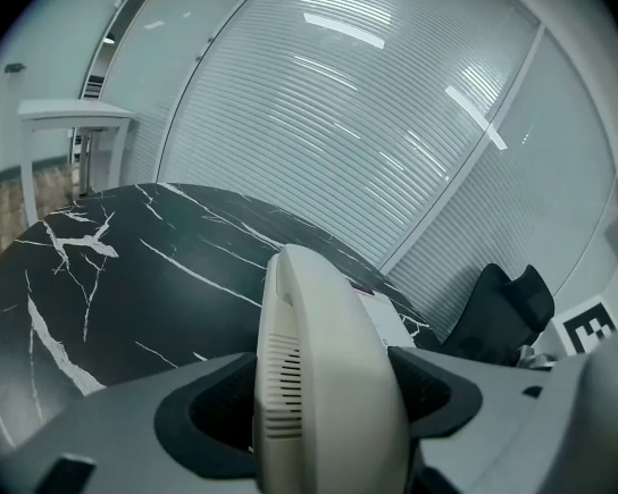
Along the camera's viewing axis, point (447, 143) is 41.6 cm out.
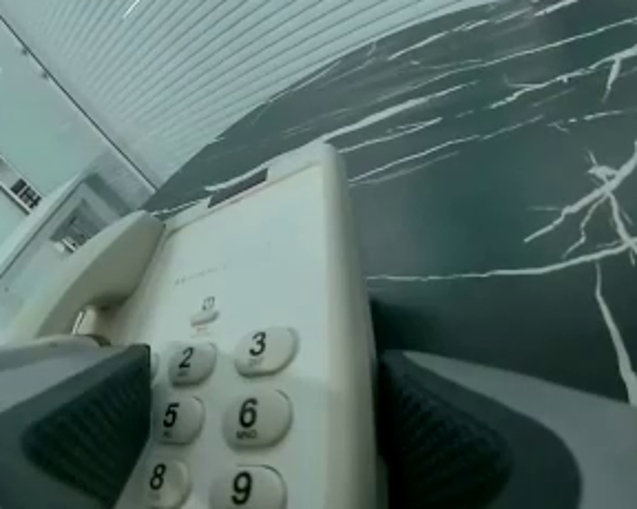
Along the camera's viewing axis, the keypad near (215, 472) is 7.6 cm out.
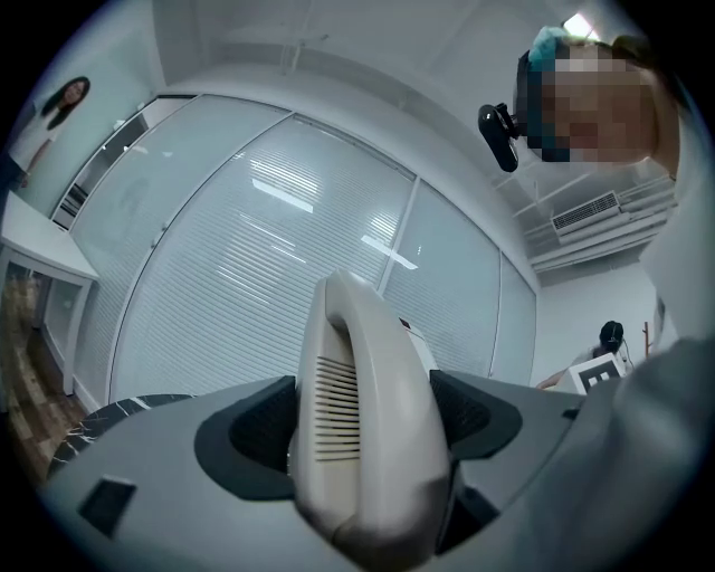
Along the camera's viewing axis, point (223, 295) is 56.7 cm out.
